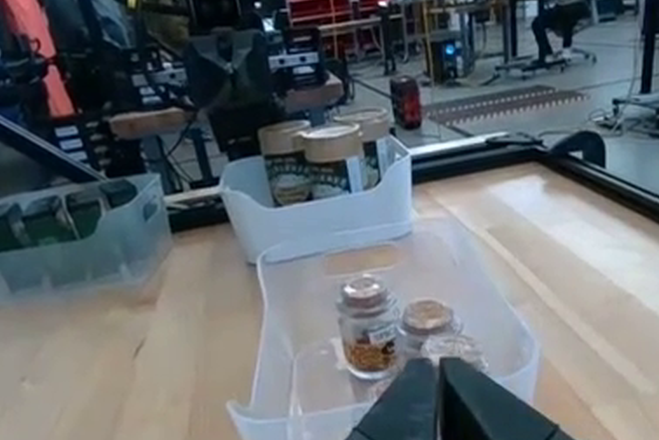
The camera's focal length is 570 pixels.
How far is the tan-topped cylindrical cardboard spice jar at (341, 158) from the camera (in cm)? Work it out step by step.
Actual size ≈ 5.7 cm
Edge pixels: (308, 165), (362, 155)
Size in the image = sqrt((362 - 308)^2 + (165 - 155)^2) = 55 px
Depth = focal length * actual size / size in the image = 570 * 5.7 / 55 = 59.1 cm
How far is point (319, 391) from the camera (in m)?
0.369
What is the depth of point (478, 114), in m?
4.183
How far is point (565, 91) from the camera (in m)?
4.491
